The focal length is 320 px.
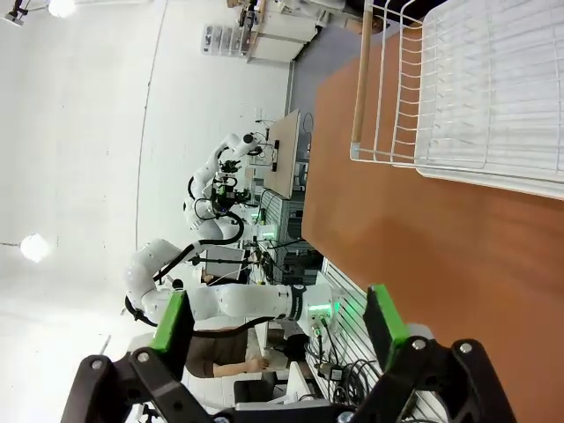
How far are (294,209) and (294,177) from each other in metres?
0.220

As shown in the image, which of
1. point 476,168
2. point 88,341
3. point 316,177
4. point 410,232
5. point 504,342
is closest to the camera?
point 504,342

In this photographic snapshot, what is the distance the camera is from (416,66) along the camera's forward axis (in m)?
0.546

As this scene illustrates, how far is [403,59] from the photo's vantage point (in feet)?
1.940

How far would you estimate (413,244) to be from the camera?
21.43 inches

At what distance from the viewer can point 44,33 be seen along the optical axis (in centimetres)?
417.6

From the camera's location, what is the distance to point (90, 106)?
4.911m

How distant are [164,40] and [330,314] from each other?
5.879 meters

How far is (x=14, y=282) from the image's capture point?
4.597m

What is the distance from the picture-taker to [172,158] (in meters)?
5.604

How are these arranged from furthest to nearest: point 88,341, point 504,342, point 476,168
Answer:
point 88,341
point 476,168
point 504,342

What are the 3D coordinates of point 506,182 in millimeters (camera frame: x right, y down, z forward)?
(291, -45, 341)

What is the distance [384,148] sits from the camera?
66.5 centimetres

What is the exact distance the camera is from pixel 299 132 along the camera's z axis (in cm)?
210.8

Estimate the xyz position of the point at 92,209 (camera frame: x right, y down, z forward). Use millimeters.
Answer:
(-3630, -149, 5325)

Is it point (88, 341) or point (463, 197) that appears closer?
point (463, 197)

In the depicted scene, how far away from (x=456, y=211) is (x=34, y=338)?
5.674 metres

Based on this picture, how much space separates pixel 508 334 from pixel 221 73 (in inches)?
238.28

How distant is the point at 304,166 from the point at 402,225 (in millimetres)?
1617

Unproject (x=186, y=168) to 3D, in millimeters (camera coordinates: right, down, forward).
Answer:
(-1794, -902, 5714)

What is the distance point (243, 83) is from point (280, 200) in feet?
13.737

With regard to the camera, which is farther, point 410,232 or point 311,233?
point 311,233
